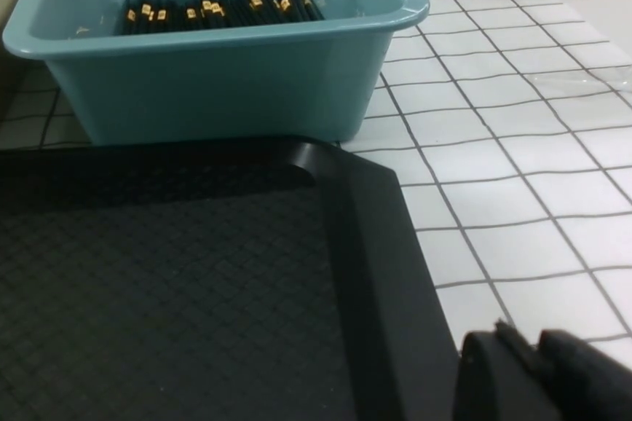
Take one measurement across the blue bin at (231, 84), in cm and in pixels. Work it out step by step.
True span ~ 20.7 cm
Opposite edges: (2, 38), (391, 38)
Span in the image = 391 - 2 = 389 px
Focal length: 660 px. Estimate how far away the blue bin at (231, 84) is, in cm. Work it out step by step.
Depth = focal length * true span / span in the image = 660 * 20.7 / 389 = 35.1 cm
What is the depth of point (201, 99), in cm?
37.9
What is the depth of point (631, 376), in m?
0.09
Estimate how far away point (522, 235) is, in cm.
36.3
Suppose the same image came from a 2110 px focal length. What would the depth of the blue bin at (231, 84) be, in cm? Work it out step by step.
Depth = focal length * true span / span in the image = 2110 * 20.7 / 389 = 112.3 cm
